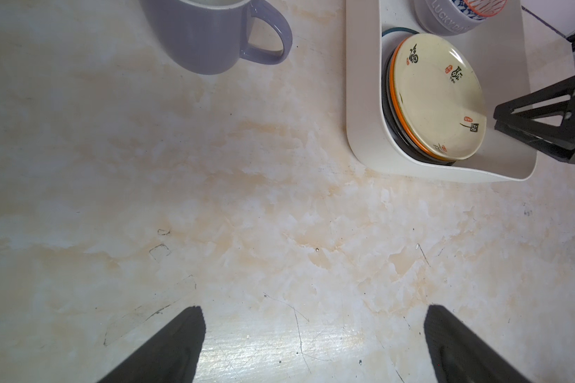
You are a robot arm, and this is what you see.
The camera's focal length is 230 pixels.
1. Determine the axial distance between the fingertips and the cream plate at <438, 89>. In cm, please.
Around 27.1 cm.
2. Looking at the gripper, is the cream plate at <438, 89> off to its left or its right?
Right.
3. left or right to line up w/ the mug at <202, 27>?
Left.
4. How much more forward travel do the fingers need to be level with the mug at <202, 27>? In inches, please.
Around 5.2 in.
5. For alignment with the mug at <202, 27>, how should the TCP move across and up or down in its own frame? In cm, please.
7.3 cm left, 10.9 cm up.
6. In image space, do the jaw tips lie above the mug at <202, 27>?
No.
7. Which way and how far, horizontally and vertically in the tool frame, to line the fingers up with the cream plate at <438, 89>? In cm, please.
17.2 cm right, 6.0 cm up.
